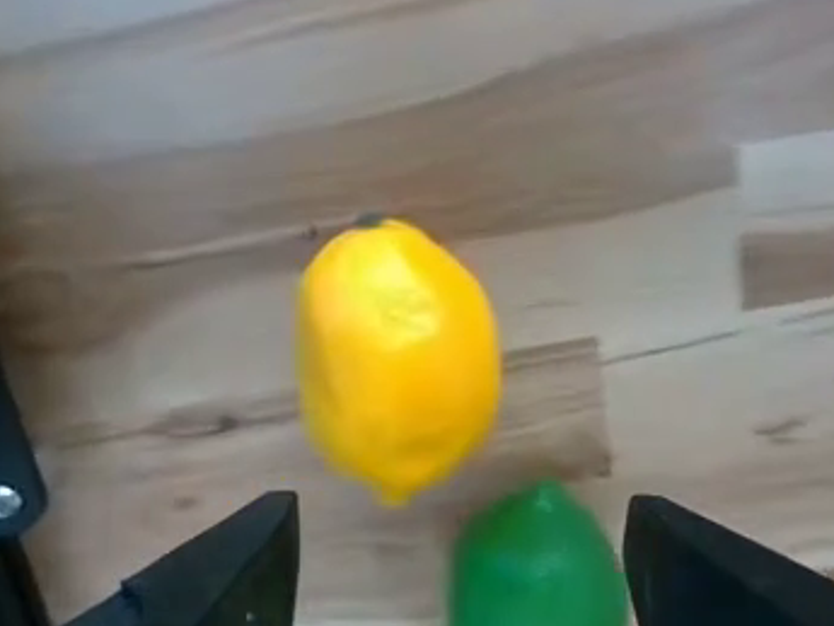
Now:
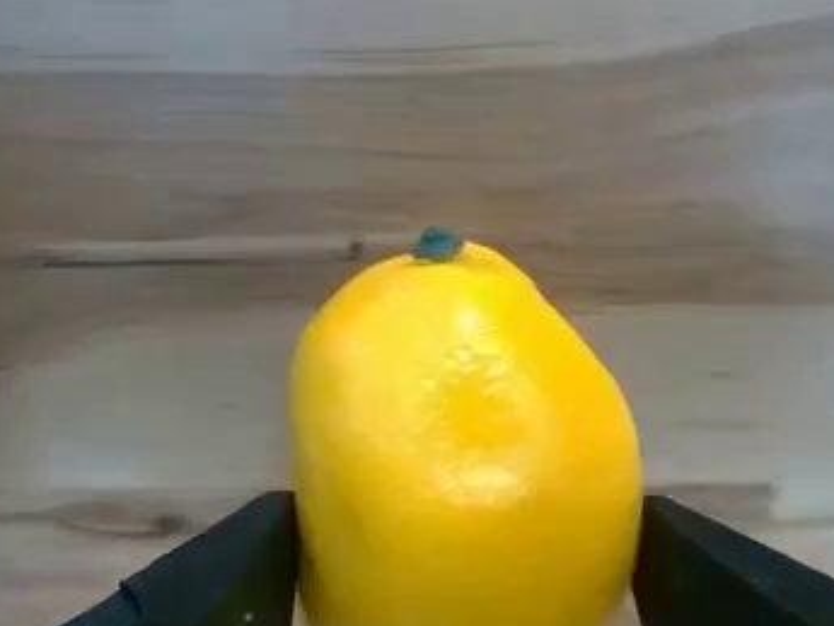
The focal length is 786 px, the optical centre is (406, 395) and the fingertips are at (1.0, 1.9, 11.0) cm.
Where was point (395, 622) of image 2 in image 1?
[370, 436]
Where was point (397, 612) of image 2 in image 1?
[371, 433]
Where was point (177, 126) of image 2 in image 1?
[199, 176]
